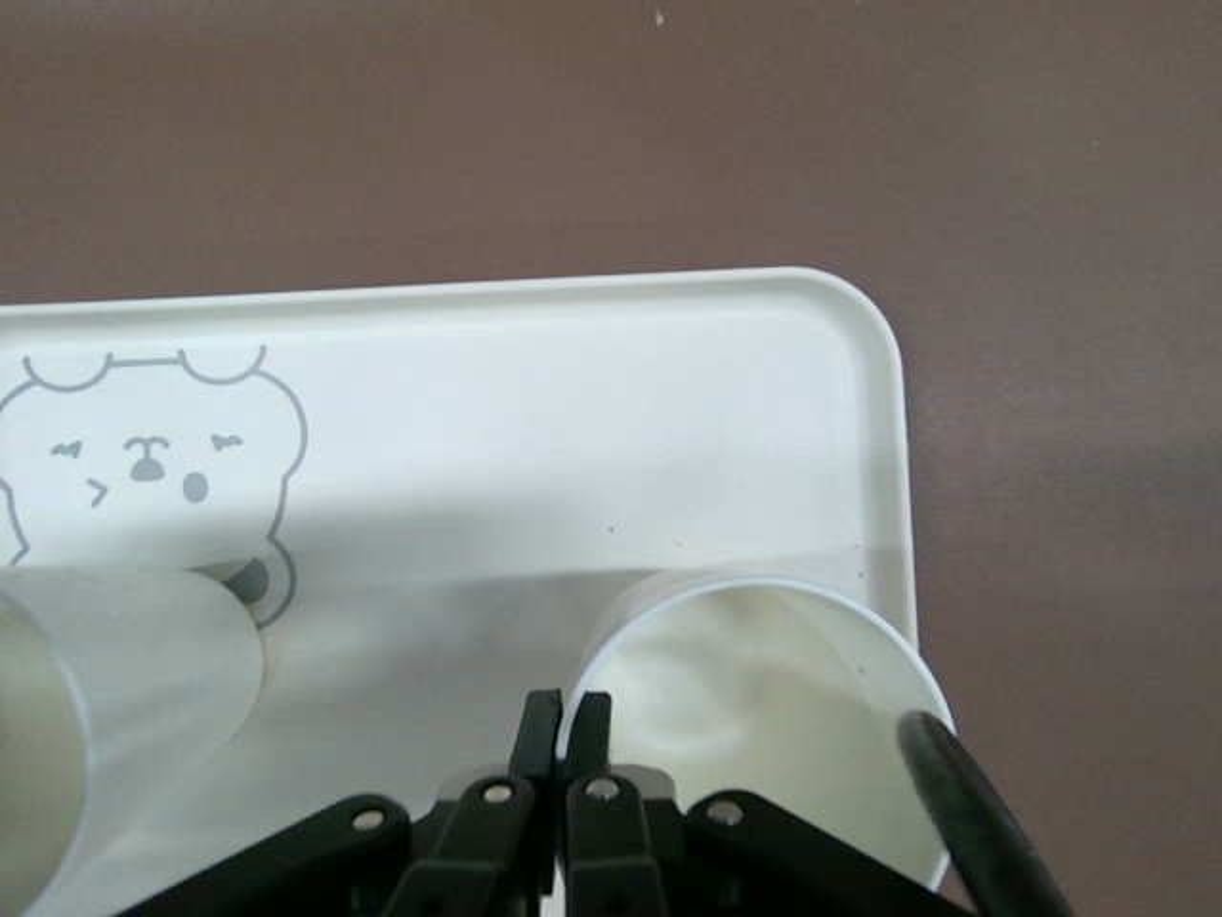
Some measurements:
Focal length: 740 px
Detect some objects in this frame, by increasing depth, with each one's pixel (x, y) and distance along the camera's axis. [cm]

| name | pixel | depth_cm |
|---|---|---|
| white cup | [115, 686] | 15.0 |
| white cup | [795, 694] | 19.7 |
| white tray | [438, 497] | 23.2 |

